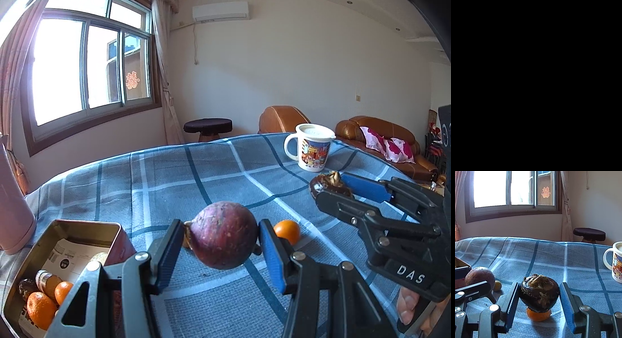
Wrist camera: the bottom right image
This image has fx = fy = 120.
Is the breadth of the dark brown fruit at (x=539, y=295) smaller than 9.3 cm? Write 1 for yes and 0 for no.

1

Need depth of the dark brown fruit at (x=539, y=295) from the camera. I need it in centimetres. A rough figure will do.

10 cm

